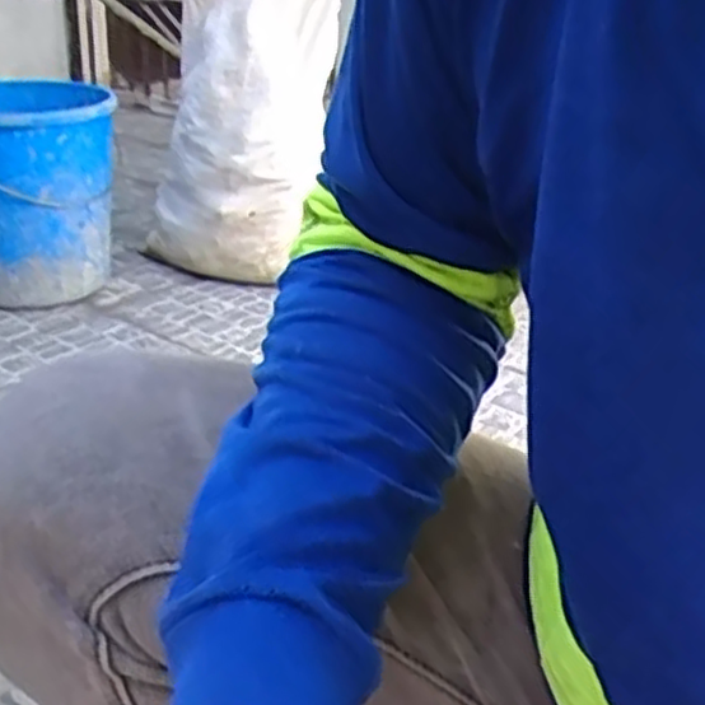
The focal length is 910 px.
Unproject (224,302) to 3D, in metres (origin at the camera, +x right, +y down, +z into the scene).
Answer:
(-0.237, -0.093, 1.677)

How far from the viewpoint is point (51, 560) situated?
0.325 metres

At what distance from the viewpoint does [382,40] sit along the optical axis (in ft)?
0.996

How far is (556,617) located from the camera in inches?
12.71

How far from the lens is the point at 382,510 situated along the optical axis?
291 millimetres

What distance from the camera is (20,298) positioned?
1579 millimetres

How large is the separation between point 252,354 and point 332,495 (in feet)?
4.012

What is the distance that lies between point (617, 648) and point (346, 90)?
0.664ft

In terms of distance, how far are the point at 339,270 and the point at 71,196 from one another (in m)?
1.284

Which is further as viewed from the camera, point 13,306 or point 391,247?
point 13,306

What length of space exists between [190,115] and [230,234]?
0.746 ft

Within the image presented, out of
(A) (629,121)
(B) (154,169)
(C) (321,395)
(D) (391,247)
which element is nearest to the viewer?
(A) (629,121)

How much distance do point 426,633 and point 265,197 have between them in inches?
51.98

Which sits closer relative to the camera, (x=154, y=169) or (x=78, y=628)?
(x=78, y=628)

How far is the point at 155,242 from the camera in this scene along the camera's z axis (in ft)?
6.196

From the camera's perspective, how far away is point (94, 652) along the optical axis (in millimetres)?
331

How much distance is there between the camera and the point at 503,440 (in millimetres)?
441

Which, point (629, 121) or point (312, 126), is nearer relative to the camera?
point (629, 121)

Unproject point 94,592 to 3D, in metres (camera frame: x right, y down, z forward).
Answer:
(-0.093, 0.087, 0.328)

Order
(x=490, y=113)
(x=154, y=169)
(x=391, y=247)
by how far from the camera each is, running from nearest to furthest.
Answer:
(x=490, y=113) → (x=391, y=247) → (x=154, y=169)

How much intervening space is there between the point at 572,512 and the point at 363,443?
8.0cm

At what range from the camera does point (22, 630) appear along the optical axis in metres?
0.343

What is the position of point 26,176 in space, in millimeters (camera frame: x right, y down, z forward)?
(-531, -287, 1455)
